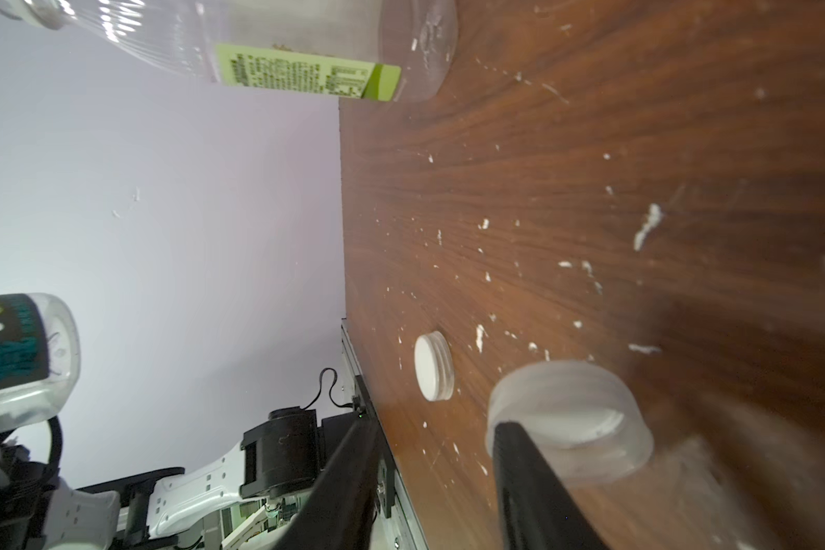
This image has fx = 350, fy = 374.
From the camera's perspective on the wrist, up or down to point at the yellow-green label at <283, 69>? Answer: That's a move up.
How far the fingers are from the white bottle cap at <432, 356>? Answer: Looks like 12.7 cm.
how far sideways is the yellow-green label at <283, 69> from the tool tip Answer: 7.2 cm left, roughly.
How far in front of the tool tip does the yellow-green label at <283, 69> sit along the tool axis, ignoring sideways offset? Answer: I'd say 13.6 cm.
